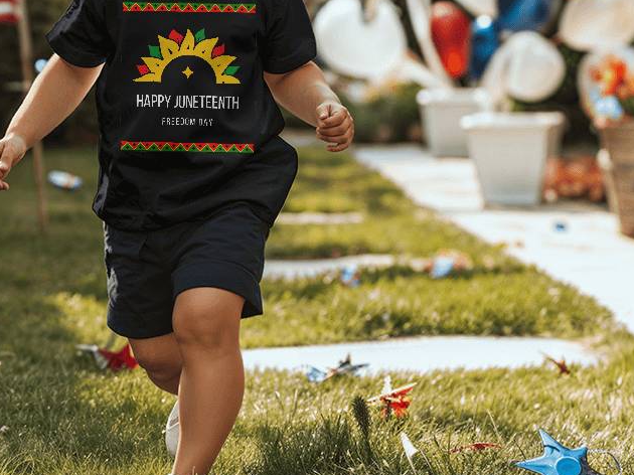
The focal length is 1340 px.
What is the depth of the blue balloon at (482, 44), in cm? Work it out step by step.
Opposite edges: (483, 16), (479, 79)
Real size ≈ 36.4 cm
Size in pixels = √((483 − 479)² + (79 − 16)²) = 63 px
Distance = focal length × real size / size in pixels = 1340 × 36.4 / 63 = 774.2 cm
